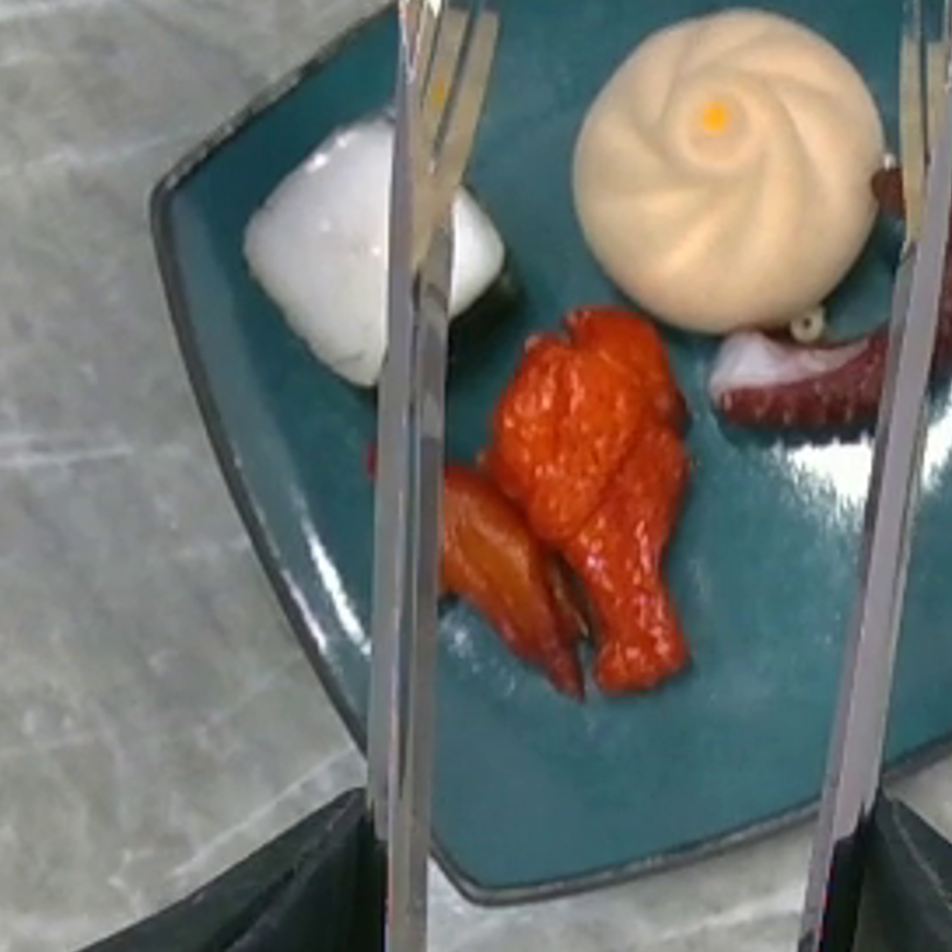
Would a 70 millimeters slot accommodate the beige bun at x=729, y=145 widthwise? True or false?
True.
Give the depth of the beige bun at x=729, y=145 relative to the camera. Report lengths in millimetres.
Roughly 243 millimeters.
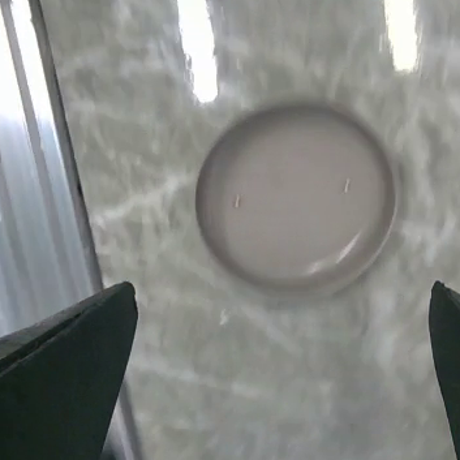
Would a 300 millimeters slot accommodate the grey lid at x=297, y=190 widthwise? True or false?
True.
Give the depth of the grey lid at x=297, y=190 relative to the camera. Report lengths in millimetres.
Roughly 307 millimeters.
